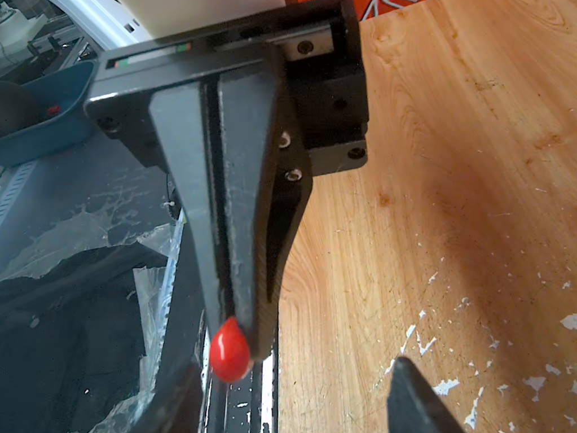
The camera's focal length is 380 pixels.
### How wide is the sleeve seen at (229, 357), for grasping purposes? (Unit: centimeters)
1.0 cm

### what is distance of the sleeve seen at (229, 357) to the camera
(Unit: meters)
0.095 m

